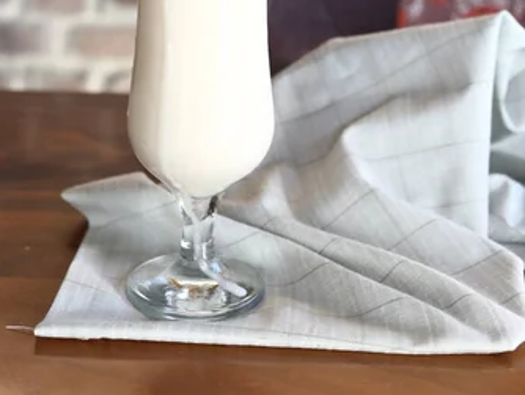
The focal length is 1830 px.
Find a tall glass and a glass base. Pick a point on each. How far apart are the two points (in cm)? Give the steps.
Tall glass: pixel (200, 93), depth ≈ 92.4 cm
Glass base: pixel (192, 290), depth ≈ 92.5 cm
Offset across the image ≈ 10.0 cm
Depth offset = 92.5 − 92.4 = 0.1 cm
Distance = √(offset across the image² + depth offset²) = √(10.0² + 0.1²) = 10.0 cm
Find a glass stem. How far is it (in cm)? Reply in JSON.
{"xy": [198, 230], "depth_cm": 95.0}
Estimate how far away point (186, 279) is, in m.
0.93
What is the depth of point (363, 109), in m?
1.06
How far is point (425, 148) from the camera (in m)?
1.02
